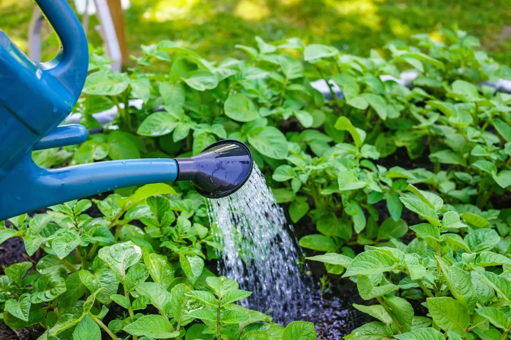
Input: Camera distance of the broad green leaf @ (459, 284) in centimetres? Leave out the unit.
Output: 101
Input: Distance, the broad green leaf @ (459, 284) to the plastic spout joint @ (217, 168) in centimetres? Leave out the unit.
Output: 35
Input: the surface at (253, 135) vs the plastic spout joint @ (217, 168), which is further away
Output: surface at (253, 135)
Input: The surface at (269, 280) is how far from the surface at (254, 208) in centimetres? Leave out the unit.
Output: 16
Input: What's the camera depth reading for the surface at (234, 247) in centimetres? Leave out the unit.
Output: 131
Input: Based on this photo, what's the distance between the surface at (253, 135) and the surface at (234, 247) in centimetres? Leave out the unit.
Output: 21
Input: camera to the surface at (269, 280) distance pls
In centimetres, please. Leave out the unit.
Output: 135
